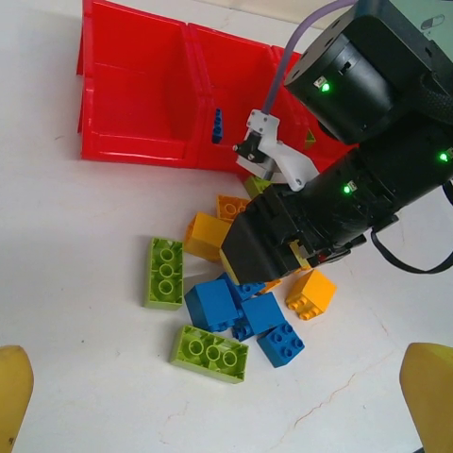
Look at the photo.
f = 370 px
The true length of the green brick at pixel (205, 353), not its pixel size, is 6.5 centimetres.
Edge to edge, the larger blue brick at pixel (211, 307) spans 4.2 centimetres.
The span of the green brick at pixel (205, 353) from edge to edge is 3.4 centimetres.
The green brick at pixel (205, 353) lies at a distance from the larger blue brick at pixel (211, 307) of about 3.9 centimetres.
